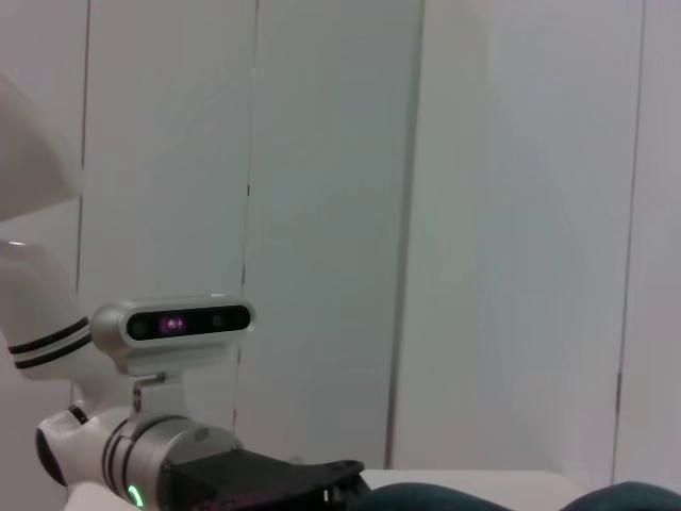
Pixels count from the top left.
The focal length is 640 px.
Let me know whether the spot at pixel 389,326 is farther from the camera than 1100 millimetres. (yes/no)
Yes.
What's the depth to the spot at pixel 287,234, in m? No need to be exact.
Around 1.36 metres.
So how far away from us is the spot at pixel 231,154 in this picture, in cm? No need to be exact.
Around 134 centimetres.
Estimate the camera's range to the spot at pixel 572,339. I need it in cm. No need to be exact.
Around 77 centimetres.
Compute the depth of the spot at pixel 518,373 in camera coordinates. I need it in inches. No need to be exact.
Around 35 inches.
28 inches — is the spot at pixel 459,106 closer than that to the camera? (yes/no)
No.
